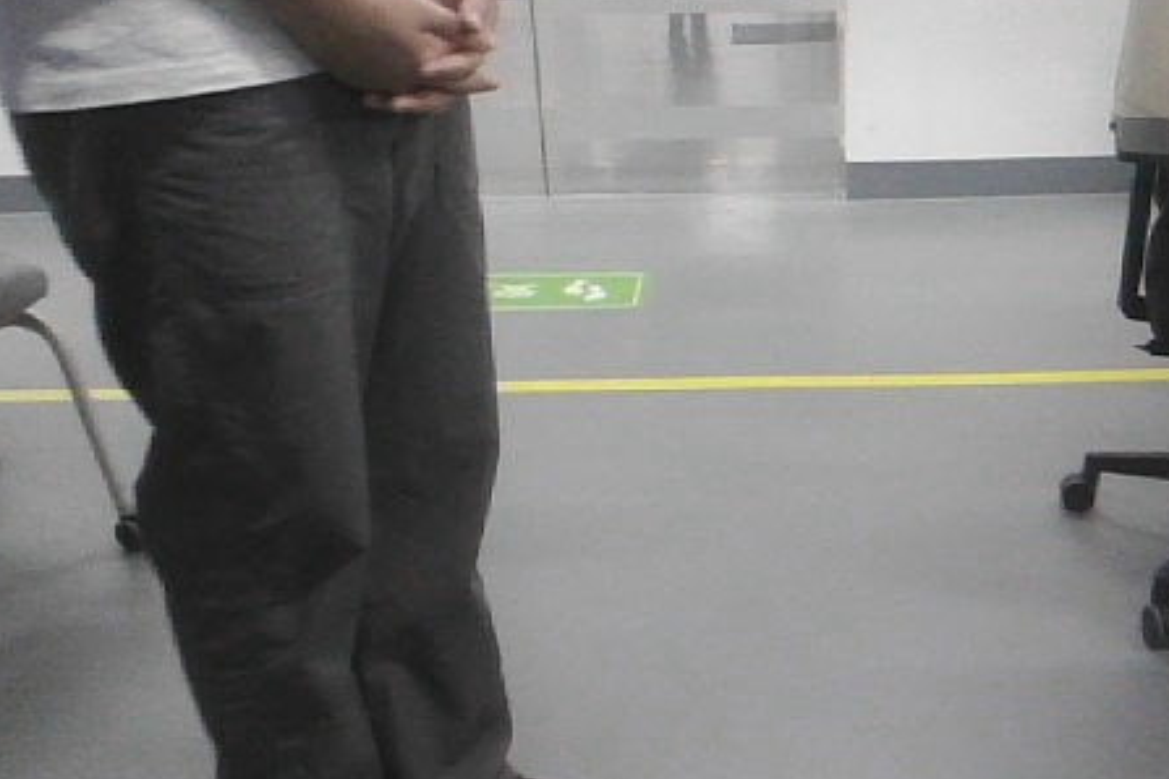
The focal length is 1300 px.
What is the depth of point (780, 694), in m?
1.633
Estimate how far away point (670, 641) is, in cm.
176.9
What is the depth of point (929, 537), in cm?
194.6
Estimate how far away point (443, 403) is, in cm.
117.2
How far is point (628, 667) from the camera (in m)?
1.714
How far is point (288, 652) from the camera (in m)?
1.124
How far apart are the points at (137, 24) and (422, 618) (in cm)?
57.9
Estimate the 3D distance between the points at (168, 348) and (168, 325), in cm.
3.0
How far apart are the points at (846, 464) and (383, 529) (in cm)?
121.4
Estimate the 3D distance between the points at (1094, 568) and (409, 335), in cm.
114.3
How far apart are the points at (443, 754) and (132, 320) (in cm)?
53.3
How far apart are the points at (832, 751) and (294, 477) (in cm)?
76.0
